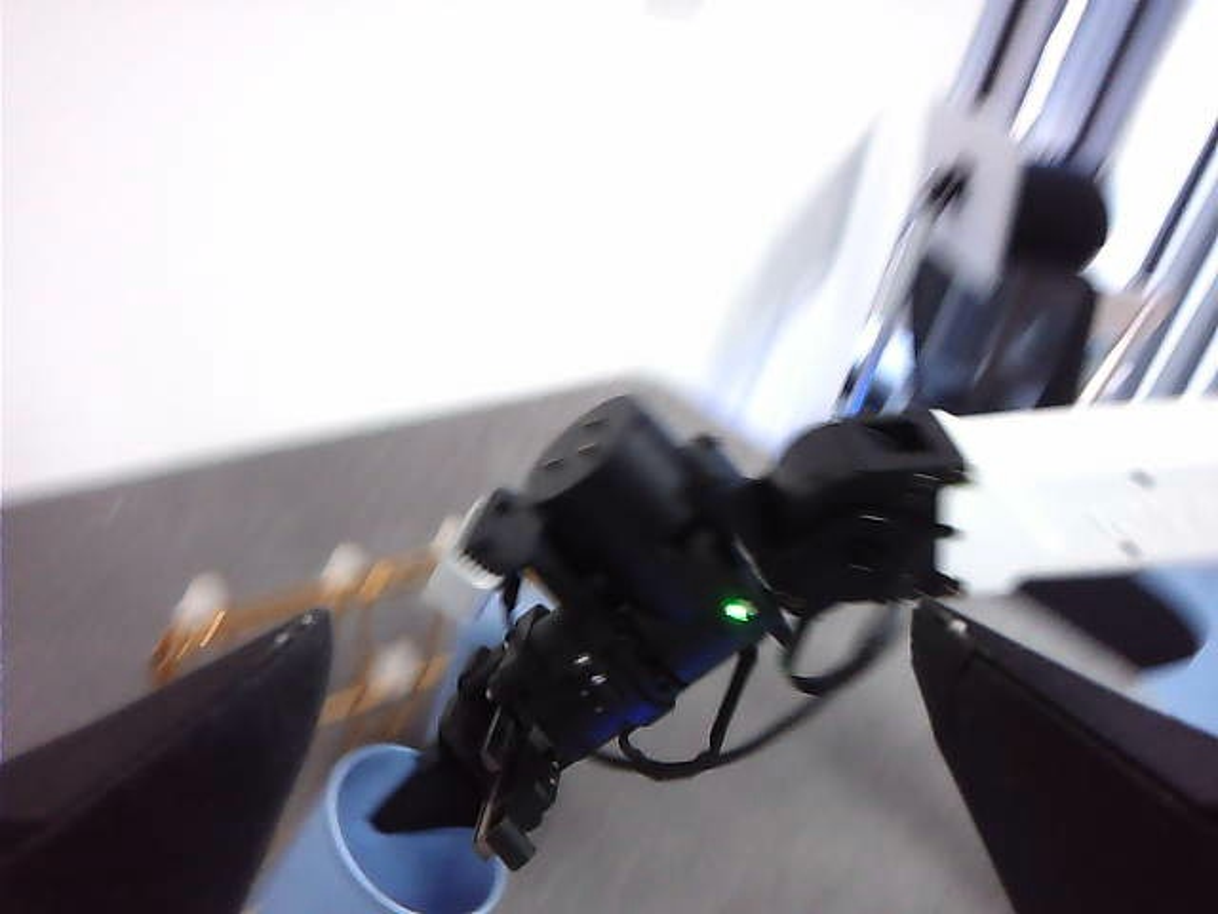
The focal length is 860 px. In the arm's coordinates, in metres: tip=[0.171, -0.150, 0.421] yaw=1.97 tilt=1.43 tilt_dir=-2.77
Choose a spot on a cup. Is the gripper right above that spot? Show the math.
Cup: at (410, 838)
Spot straight below the gripper: below the picture
Offset right in the picture ≈ -0.045 m
Offset up in the picture ≈ 0.170 m
Picture right, in the arm's axes = (cos(yaw), sin(yaw)) = (cos(1.97), sin(1.97)) = (-0.389, 0.921)
Picture up, in the arm's axes = (-sin(yaw), cos(yaw)) = (-0.921, -0.389)
Move = offset right * picture right + offset up * picture up = -0.045 * (-0.389, 0.921) + 0.170 * (-0.921, -0.389) = (-0.139, -0.108) m
Goal = tip + move = (0.171, -0.150) + (-0.139, -0.108) = (0.032, -0.258) m
Distance to move = sqrt((-0.139)^2 + (-0.108)^2) = 0.176 m
Lined up (within 0.02 m)? 0.176 >= 0.02, so no
